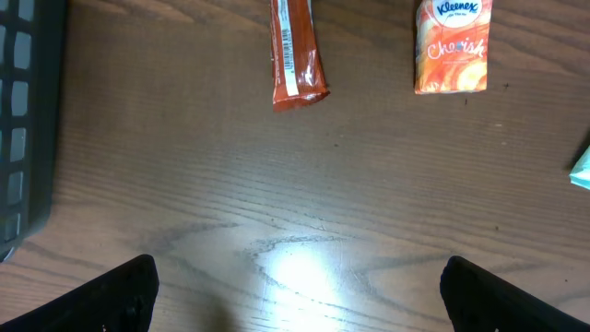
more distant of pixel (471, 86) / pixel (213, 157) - pixel (213, 157)
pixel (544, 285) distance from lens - 11.8 inches
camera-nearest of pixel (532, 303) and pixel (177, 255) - pixel (532, 303)
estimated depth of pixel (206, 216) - 11.7 inches
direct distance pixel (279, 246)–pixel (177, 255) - 4.2 inches
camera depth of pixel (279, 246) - 11.8 inches
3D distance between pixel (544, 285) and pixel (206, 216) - 13.7 inches
